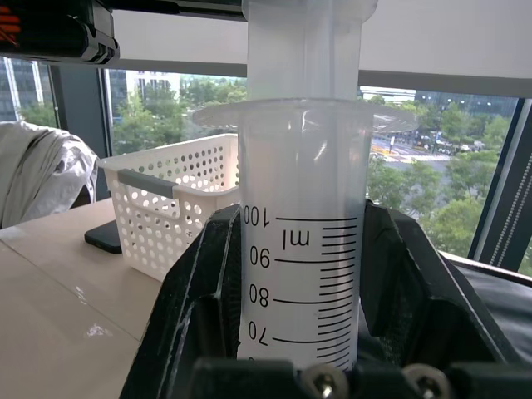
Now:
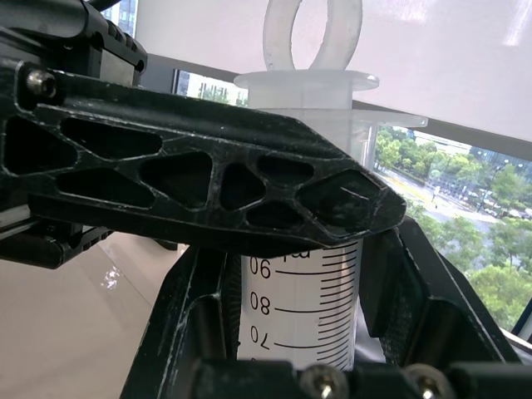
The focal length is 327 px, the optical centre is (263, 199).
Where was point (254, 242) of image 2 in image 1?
moved
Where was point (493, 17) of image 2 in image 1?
out of view
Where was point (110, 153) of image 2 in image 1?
out of view
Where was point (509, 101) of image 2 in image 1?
[429, 39]
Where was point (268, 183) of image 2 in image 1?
moved
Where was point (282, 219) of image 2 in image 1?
moved
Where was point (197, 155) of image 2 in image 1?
moved
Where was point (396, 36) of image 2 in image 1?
out of view
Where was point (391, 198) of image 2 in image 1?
moved
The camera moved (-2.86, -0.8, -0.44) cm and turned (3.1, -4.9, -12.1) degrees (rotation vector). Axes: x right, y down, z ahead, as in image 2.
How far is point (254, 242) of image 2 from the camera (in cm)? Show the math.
In image 1: it moved, so can't triangulate
Estimated depth ≈ 6.2 cm
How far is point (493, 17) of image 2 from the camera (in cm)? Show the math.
In image 1: out of view, so can't triangulate
Estimated depth ≈ 43.3 cm
